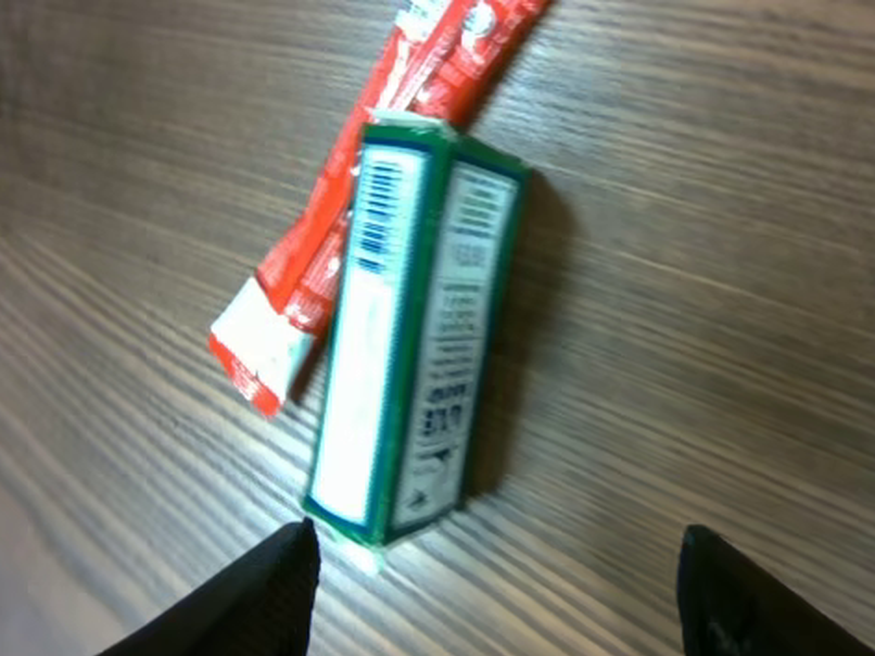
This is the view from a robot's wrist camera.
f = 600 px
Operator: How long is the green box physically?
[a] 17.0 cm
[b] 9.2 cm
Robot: [b] 9.2 cm
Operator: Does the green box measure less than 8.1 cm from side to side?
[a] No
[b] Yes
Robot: [b] Yes
